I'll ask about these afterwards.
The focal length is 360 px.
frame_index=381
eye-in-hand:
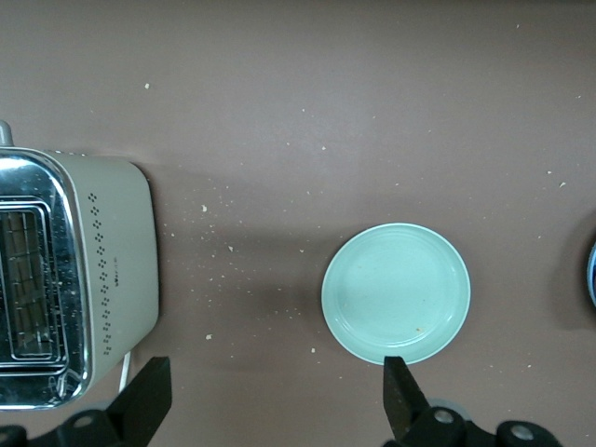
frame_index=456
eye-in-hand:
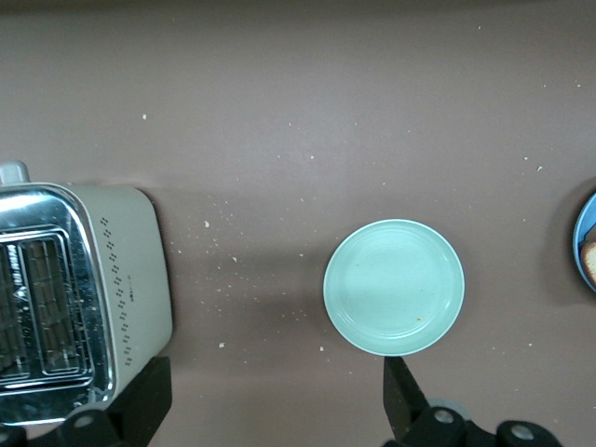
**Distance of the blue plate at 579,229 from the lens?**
50.1 centimeters

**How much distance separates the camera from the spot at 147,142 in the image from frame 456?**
51.8 centimeters

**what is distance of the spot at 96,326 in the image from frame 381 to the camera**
34.6 centimeters

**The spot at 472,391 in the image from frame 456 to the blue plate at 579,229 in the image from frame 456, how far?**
28.3 centimeters

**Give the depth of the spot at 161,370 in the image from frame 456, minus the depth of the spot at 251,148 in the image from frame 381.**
-34.2 centimeters

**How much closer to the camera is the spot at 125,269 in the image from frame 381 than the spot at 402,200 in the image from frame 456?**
12.0 centimeters

